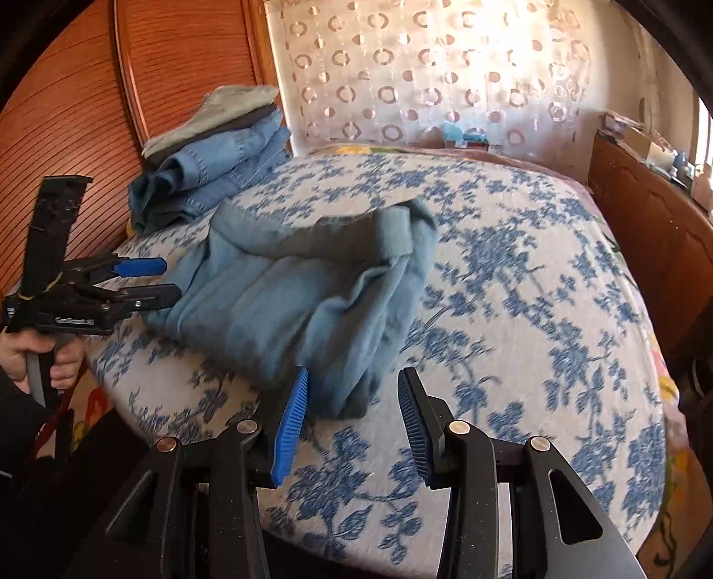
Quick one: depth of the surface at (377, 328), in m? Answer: roughly 0.136 metres
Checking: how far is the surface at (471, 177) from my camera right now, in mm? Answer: roughly 335 millimetres
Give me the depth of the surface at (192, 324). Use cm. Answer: roughly 15.9 centimetres
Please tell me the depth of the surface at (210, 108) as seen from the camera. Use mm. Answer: roughly 349 millimetres
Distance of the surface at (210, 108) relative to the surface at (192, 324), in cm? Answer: roughly 40.4 centimetres
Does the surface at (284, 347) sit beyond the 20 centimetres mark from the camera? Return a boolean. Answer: false
